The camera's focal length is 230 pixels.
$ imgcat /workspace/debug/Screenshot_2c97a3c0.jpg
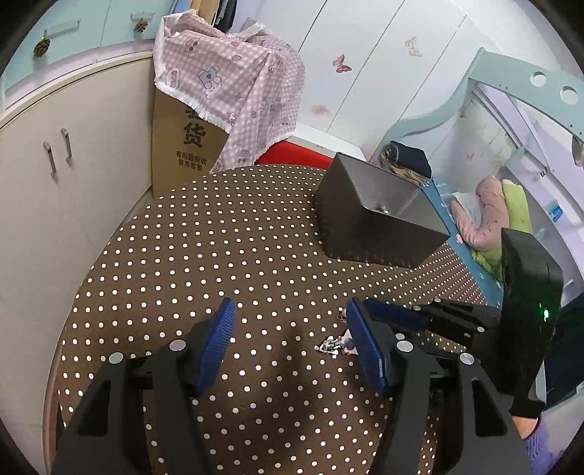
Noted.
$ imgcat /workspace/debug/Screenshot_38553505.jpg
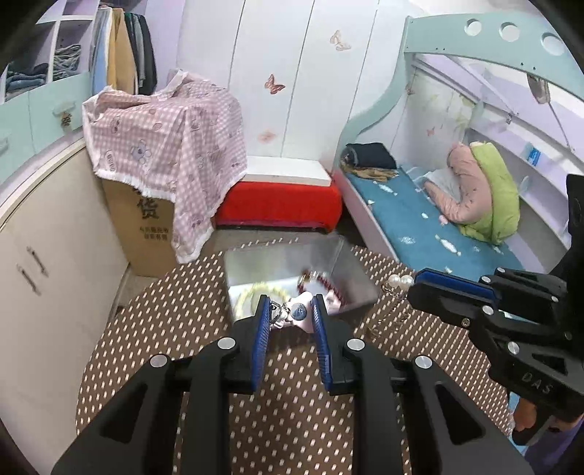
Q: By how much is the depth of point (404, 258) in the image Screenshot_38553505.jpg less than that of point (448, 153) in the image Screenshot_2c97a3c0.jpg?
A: 53.4 centimeters
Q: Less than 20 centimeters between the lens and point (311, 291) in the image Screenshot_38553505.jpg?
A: No
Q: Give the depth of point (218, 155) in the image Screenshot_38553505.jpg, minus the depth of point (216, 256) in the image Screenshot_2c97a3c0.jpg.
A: 72.9 centimeters
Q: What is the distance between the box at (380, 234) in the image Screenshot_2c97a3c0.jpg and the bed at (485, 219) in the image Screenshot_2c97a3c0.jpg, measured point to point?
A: ~144.1 centimeters
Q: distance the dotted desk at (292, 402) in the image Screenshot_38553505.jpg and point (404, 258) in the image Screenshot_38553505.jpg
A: ~80.0 centimeters
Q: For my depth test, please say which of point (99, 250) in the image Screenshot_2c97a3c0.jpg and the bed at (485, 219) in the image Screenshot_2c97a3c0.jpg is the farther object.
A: The bed at (485, 219) in the image Screenshot_2c97a3c0.jpg
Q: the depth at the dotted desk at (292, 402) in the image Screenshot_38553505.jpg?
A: ~18.1 centimeters
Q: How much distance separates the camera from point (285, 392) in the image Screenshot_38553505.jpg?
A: ~18.9 centimeters
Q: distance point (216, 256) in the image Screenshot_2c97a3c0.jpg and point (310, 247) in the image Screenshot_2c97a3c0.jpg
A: ~9.2 centimeters
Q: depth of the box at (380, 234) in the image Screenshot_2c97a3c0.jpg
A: ~20.1 centimeters
